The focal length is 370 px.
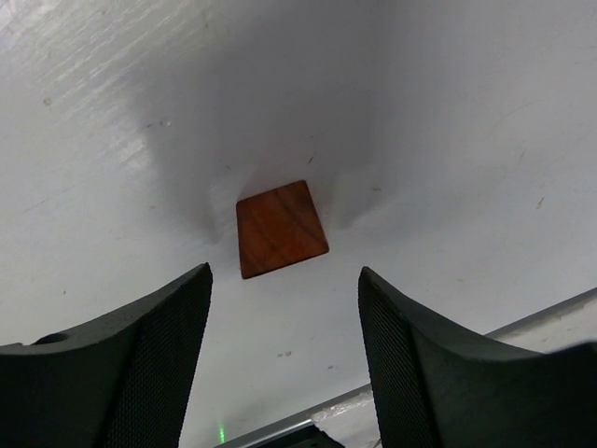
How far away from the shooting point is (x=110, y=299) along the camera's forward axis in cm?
17.2

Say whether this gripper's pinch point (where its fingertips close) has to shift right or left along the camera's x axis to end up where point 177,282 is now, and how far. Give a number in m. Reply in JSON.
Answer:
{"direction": "left", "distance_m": 0.033}

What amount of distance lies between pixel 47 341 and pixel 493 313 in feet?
0.806

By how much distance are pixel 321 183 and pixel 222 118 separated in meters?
0.047

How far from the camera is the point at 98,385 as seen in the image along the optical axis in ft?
0.213

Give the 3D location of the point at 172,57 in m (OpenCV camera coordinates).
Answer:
(-0.038, -0.051, 0.109)

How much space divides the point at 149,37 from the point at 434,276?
174 mm

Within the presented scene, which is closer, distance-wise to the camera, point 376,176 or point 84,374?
point 84,374

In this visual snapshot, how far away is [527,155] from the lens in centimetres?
15.5

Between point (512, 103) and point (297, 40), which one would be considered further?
point (512, 103)

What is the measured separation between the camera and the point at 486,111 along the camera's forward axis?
138 millimetres

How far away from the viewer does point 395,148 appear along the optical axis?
14.3cm

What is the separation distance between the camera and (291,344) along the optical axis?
0.223m

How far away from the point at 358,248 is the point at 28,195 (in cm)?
13.7

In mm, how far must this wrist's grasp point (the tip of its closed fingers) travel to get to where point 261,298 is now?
46

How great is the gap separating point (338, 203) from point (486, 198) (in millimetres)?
71

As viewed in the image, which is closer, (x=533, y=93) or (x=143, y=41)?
(x=143, y=41)

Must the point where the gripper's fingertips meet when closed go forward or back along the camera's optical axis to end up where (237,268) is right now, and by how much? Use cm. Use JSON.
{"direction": "forward", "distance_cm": 2.3}

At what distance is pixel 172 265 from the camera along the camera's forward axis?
0.540ft

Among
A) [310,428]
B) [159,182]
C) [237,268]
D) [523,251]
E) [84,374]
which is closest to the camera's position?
[84,374]

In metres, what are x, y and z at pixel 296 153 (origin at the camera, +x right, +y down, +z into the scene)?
(0.000, -0.027, 0.137)

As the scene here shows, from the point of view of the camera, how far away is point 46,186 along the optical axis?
0.129 metres

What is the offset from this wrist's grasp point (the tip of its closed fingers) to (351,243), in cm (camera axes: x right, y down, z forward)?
(3.1, -1.0, 2.4)

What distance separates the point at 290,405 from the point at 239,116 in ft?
0.773

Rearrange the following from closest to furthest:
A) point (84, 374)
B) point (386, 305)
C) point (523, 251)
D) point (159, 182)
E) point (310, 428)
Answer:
1. point (84, 374)
2. point (386, 305)
3. point (159, 182)
4. point (523, 251)
5. point (310, 428)

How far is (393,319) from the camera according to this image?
3.65 inches

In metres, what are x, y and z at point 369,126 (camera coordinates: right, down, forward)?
(0.027, -0.037, 0.135)
